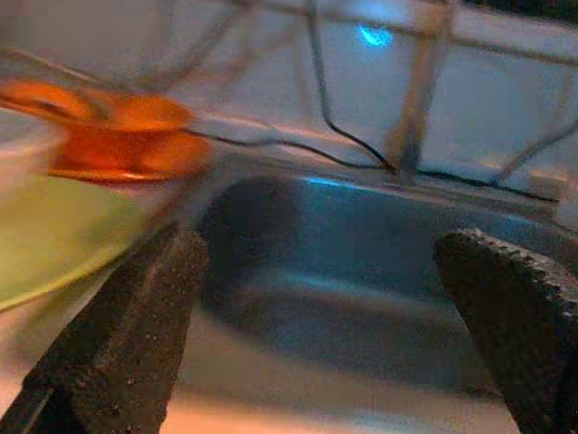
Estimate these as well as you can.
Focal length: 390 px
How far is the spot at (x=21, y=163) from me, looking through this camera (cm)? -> Maybe 20.3 cm.
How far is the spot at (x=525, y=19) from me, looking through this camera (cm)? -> Maybe 49.7 cm.
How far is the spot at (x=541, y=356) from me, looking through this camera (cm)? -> Maybe 6.4 cm.
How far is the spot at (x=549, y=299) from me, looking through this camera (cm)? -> Maybe 6.4 cm.
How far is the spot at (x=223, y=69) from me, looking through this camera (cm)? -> Maybe 55.2 cm.
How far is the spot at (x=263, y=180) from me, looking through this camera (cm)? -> Maybe 49.0 cm.
